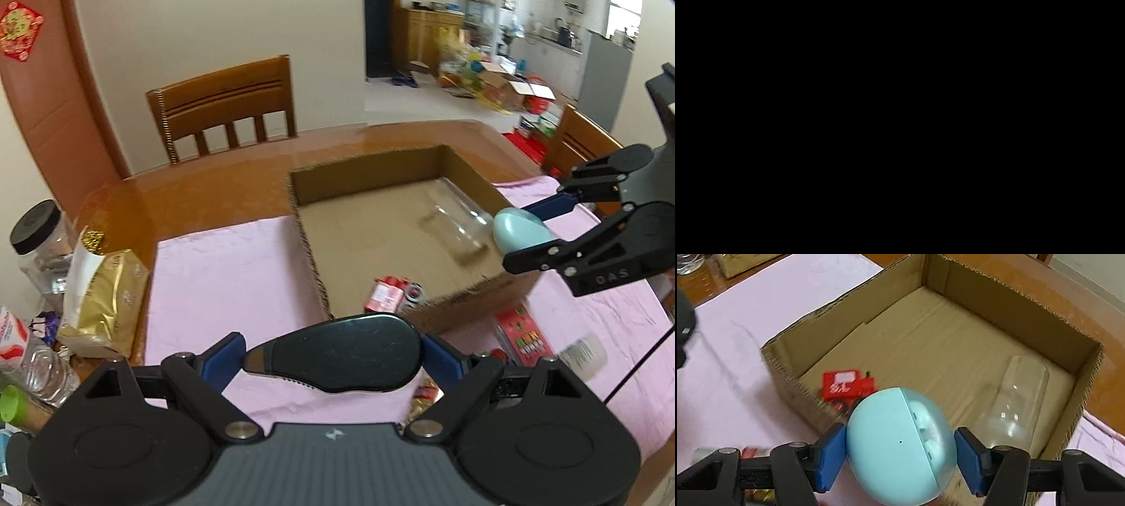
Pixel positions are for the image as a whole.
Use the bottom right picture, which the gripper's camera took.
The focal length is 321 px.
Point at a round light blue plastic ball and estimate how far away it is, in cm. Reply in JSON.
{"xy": [898, 448], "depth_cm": 11.8}
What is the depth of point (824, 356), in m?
0.341
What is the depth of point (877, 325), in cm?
37.6
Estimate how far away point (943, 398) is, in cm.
32.2
